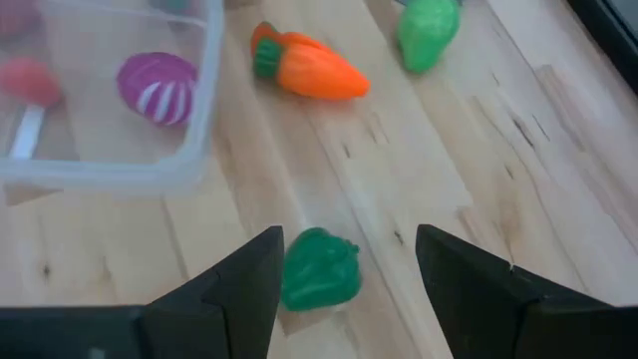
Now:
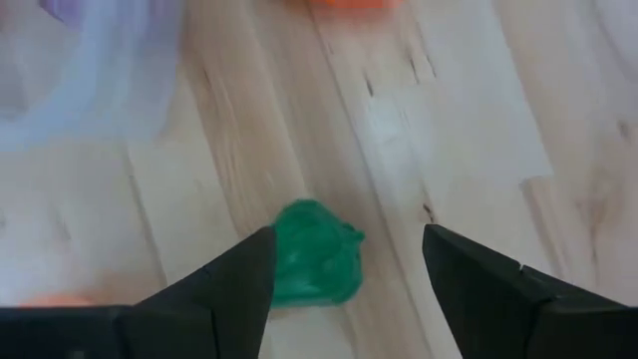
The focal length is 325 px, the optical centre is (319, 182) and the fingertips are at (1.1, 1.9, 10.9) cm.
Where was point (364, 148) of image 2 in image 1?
[347, 193]
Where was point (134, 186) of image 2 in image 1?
[169, 229]
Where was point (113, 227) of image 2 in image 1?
[151, 264]
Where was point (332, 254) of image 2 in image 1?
[338, 263]
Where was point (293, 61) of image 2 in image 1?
[292, 137]
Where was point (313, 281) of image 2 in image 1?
[325, 286]
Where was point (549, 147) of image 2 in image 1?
[468, 186]
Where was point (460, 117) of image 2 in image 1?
[408, 170]
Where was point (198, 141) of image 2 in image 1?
[222, 193]
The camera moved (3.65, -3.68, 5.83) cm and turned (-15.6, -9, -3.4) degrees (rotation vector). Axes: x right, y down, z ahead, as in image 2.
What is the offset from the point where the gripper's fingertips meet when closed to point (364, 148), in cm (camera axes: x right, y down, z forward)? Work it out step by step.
Match in image 1: (347, 193)
Lens distortion: small
Without the rotation = (347, 193) rotated by (15.6, 9, 3.4) degrees = (403, 105)
Shift in y = 105 - 148 = -43 px
Pixels from centre = 105 - 182 = -77 px
Depth = (focal length * move down - pixels from centre * move ahead) / shift = (325 * (-3.68) - (-77) * 5.83) / (-43) = (-1196 - (-448.91)) / (-43) = -747.09 / (-43) = 17.4 cm
Right of the camera = (x - centre x) * depth / focal length = (364 - 319) * 17.4 / 325 = 2.4 cm
Down from the camera = (y - centre y) * depth / focal length = (148 - 182) * 17.4 / 325 = -1.8 cm
Offset = (right, down, depth) - fingertips = (2.4, -1.8, 17.4) - (1.1, 1.9, 10.9) = (1.3, -3.7, 6.5) cm
Would the fingertips close on that exact spot? no
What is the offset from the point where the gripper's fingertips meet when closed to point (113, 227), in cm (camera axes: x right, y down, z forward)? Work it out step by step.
Match in image 1: (151, 264)
Lens distortion: small
Without the rotation = (151, 264) rotated by (15.6, 9, 3.4) degrees = (213, 164)
Shift in x = 213 - 113 = 100 px
Pixels from centre = 213 - 319 = -106 px
Depth = (focal length * move right - pixels from centre * move ahead) / shift = (325 * 3.65 - (-106) * 5.83) / 100 = (1186.25 - (-617.98)) / 100 = 1804.23 / 100 = 18.0 cm
Right of the camera ~ -11.6 cm
Down from the camera ~ 2.6 cm
Offset = (right, down, depth) - fingertips = (-11.6, 2.6, 18.0) - (1.1, 1.9, 10.9) = (-12.7, 0.7, 7.1) cm
Would the fingertips close on that exact spot? no
